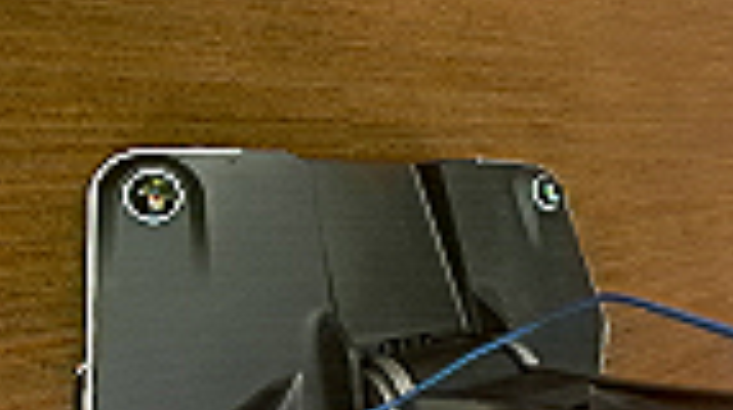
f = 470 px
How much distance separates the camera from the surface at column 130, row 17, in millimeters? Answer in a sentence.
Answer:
From the lens, the surface at column 130, row 17 is about 799 millimeters away.
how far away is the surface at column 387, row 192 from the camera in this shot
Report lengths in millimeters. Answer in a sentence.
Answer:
The surface at column 387, row 192 sits 646 millimeters from the camera.
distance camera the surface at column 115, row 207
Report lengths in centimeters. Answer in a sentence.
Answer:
Measured from the camera, the surface at column 115, row 207 is 45.2 centimeters away.
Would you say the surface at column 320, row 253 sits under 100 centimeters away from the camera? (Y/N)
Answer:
Y
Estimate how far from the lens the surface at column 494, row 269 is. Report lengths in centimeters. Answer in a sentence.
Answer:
The camera sees the surface at column 494, row 269 at a depth of 62.1 centimeters.
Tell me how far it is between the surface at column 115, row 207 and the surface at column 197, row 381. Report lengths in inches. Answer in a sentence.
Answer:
Between the surface at column 115, row 207 and the surface at column 197, row 381, the distance is 7.3 inches.
